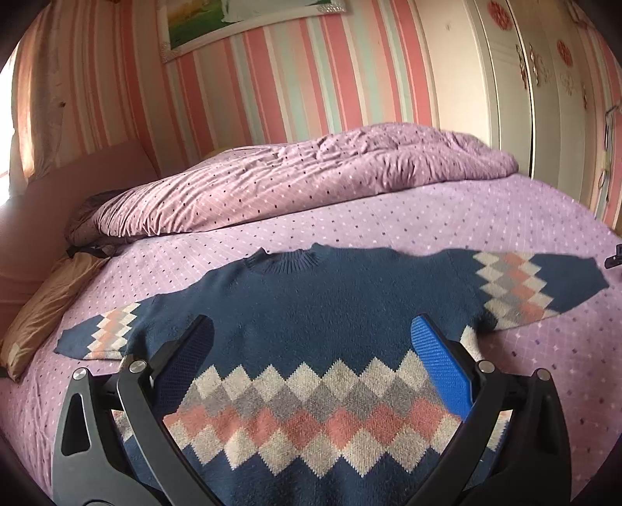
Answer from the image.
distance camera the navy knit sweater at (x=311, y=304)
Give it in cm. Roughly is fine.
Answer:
It's roughly 36cm from the lens.
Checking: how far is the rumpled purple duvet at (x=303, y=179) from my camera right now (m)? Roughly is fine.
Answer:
The rumpled purple duvet at (x=303, y=179) sits about 0.70m away.
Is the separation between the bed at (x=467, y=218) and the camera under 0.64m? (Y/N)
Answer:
Y
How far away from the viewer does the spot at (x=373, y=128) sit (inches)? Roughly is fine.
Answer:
About 36in.
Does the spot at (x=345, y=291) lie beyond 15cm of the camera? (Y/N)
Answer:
Y
